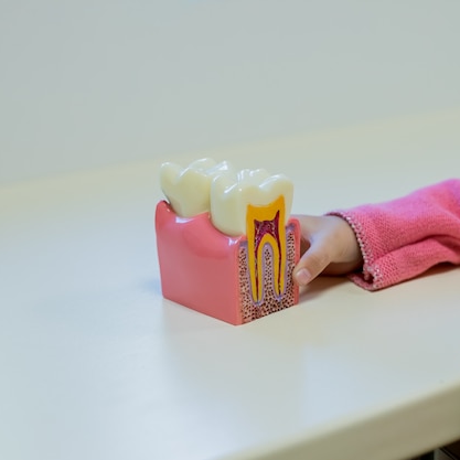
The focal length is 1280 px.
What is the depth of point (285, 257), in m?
0.805
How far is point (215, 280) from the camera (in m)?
0.793
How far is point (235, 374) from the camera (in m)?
0.730
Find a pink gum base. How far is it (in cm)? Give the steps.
Position in the image: (206, 265)
Edges: (157, 235), (287, 307)
Apparent size = sqrt((287 - 157)**2 + (307 - 235)**2) = 149 px
Physical size ~ 9.3 cm
Distance from the camera = focal length * physical size / apparent size = 1280 * 9.3 / 149 = 79.9 cm
